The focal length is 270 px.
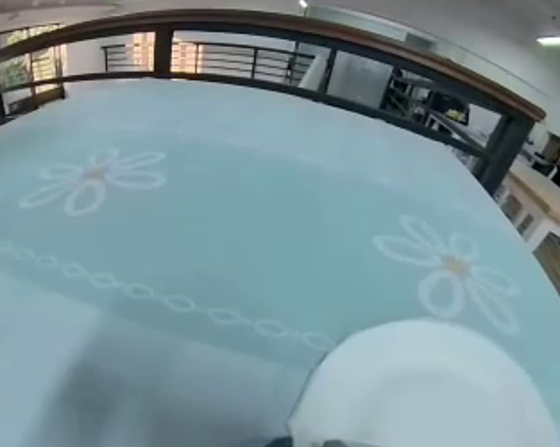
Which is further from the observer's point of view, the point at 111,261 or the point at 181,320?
the point at 111,261

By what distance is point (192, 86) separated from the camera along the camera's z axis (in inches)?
30.61

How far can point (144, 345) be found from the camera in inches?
4.84

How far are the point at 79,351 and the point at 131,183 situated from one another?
7.23 inches

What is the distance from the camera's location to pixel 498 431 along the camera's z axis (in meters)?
0.091

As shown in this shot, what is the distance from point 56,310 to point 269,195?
0.647 ft

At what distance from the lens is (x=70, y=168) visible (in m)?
0.283

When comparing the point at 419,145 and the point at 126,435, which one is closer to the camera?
the point at 126,435

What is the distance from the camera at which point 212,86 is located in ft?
2.602

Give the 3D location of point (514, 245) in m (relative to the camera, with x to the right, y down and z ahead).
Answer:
(0.312, 0.010, 0.292)

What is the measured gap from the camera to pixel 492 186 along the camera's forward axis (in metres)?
0.840

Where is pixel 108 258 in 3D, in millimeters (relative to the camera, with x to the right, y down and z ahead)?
(-118, 18, 173)

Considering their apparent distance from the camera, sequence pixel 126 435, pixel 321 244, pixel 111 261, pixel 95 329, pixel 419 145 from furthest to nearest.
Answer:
pixel 419 145, pixel 321 244, pixel 111 261, pixel 95 329, pixel 126 435

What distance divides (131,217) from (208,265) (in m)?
0.089

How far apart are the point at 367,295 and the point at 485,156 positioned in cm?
99.3

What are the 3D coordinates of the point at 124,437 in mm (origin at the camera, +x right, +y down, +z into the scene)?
(-71, 85, 84)

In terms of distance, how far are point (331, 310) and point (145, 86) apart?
2.785 ft

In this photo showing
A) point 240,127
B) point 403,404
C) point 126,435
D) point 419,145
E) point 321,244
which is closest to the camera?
point 126,435

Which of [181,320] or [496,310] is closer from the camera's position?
[181,320]

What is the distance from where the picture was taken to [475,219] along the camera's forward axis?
328 millimetres

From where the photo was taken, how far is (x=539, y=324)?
0.568 feet

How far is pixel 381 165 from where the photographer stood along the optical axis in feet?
1.370

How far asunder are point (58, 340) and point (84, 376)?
1.21 inches
